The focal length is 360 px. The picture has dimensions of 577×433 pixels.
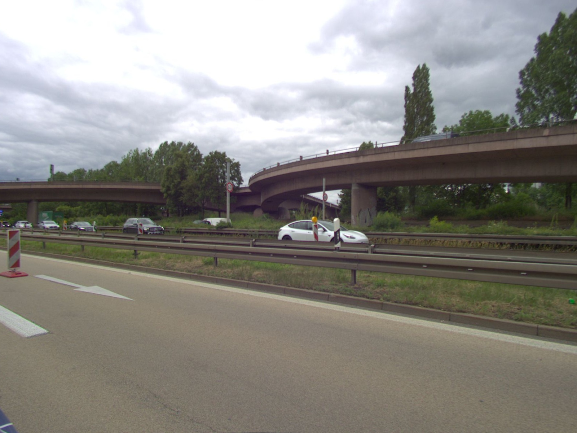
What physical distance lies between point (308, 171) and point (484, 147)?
19852mm

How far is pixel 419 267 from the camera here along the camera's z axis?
6071mm

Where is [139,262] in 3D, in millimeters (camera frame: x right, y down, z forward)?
(-4672, 1400, 10980)

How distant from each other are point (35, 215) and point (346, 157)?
63306 millimetres

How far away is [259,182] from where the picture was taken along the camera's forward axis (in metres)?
57.2

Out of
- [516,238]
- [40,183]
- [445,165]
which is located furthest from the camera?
[40,183]

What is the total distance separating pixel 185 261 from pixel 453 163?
26.7 metres

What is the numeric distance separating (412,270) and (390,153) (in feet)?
91.3

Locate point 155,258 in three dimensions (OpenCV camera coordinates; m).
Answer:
(-4.25, 1.31, 11.16)

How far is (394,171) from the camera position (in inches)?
1371

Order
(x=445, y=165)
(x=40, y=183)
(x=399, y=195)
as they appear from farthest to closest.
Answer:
(x=40, y=183) > (x=399, y=195) > (x=445, y=165)

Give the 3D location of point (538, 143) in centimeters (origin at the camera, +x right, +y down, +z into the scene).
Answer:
(1612, -459, 2460)

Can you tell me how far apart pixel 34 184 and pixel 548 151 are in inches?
2925

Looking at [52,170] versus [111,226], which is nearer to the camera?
[111,226]

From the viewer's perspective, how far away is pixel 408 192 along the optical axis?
49.7 m

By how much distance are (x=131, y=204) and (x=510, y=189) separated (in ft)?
220

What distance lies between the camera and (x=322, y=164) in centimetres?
3905

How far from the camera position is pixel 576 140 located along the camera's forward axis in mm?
23354

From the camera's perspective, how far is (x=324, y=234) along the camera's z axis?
1619 centimetres

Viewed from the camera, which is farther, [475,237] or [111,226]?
[111,226]

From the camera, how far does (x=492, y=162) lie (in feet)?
94.1

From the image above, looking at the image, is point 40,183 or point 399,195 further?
point 40,183

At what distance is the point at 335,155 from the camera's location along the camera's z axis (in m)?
37.6
